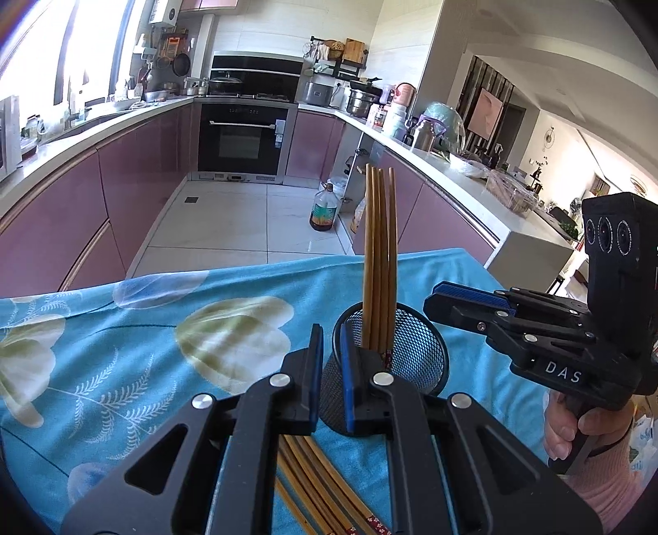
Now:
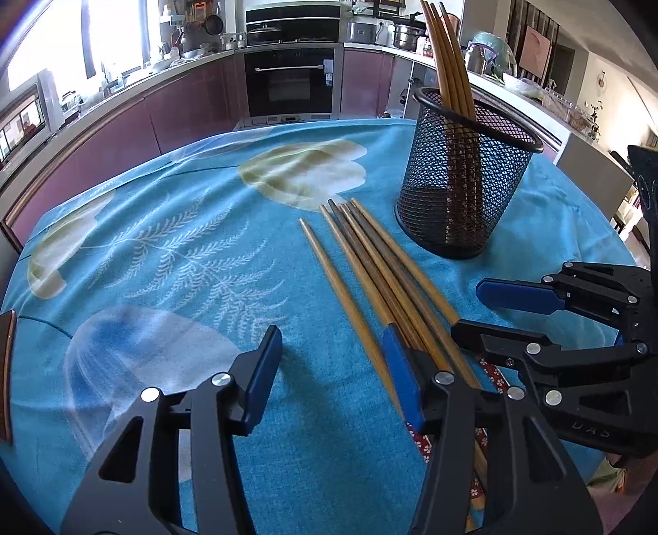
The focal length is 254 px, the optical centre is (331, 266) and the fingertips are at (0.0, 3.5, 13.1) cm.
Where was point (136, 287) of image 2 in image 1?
[114, 451]
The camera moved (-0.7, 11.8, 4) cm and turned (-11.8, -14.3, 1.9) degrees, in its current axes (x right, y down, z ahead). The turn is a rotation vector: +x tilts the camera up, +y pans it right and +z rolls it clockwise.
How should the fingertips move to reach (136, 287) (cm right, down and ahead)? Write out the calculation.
Same point in image 1: (114, 451)
Lens distortion: too large to triangulate
Depth ≈ 13.7 cm
Right of the camera ≈ -13.5 cm
Down from the camera ≈ 1.5 cm
From the fingertips = (right, down, depth) - fingertips = (-13.5, 1.5, 13.7) - (0.0, 3.5, 13.1) = (-13.5, -2.0, 0.6) cm
Between the fingers? no
